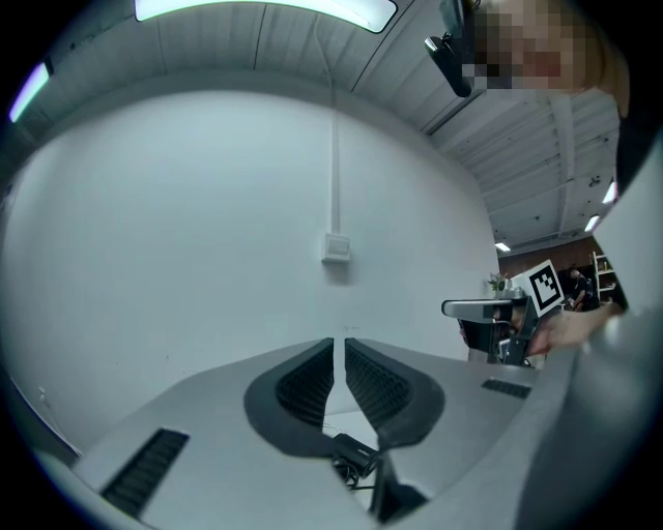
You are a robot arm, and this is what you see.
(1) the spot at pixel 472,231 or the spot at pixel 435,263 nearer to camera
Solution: the spot at pixel 435,263
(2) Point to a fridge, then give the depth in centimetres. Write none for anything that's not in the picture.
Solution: none
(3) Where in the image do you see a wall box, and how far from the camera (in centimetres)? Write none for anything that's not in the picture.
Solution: 334,248, 48.4 centimetres
